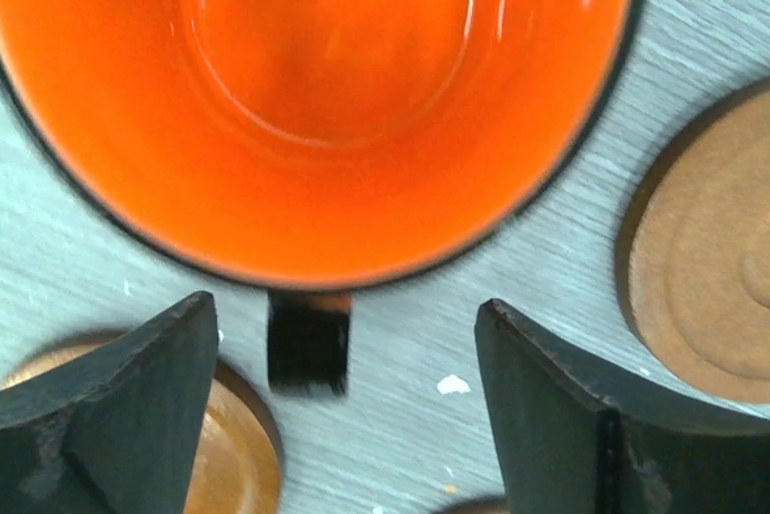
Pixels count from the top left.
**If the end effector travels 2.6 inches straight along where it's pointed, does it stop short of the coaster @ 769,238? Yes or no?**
no

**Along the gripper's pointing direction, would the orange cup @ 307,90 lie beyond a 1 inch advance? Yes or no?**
yes

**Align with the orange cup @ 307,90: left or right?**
left

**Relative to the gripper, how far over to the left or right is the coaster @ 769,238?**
right by 5.2 inches

